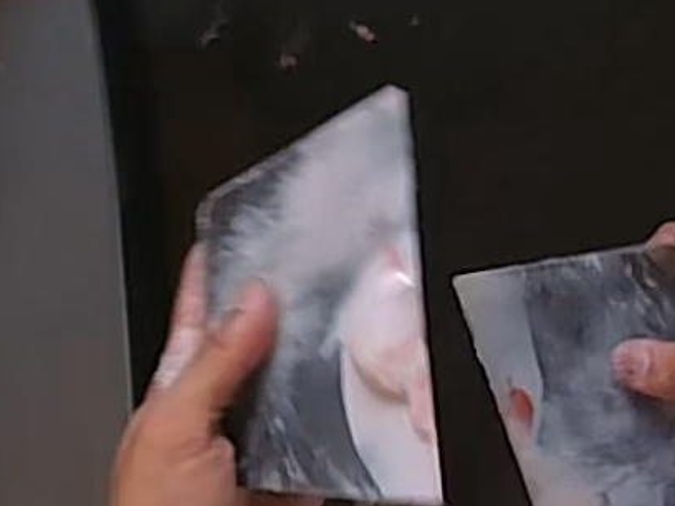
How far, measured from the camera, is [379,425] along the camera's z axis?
0.352 meters

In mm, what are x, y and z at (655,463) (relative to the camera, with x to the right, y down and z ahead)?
(136, 90, 409)

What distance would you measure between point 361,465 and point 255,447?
0.157 ft

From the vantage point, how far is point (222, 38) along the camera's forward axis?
152.0 centimetres

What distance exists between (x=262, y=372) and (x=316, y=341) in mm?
27

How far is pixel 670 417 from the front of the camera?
0.411 metres

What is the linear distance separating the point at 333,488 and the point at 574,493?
0.116 metres

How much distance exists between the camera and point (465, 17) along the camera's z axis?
1451 millimetres

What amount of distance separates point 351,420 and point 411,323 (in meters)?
0.043

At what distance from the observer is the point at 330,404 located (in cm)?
36.6

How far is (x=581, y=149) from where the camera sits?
1.398 meters

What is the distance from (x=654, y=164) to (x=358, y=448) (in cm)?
109.6

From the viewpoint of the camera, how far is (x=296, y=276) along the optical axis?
15.24 inches

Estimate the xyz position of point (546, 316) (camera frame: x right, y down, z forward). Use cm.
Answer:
(8.8, 2.7, 41.0)

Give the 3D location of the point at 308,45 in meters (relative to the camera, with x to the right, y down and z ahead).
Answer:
(-0.035, -0.302, 1.512)

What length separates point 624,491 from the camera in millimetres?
411

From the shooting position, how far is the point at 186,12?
5.013ft
